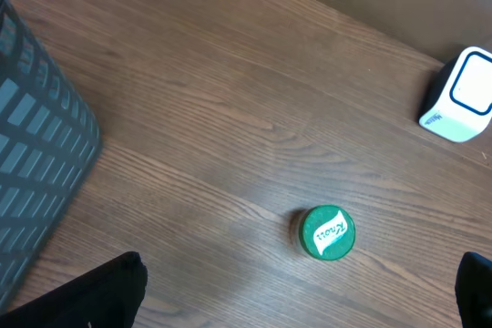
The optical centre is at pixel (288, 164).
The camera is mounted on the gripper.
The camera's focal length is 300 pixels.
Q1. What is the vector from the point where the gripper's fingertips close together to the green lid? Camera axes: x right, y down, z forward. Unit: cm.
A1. (4.7, 4.2, 25.4)

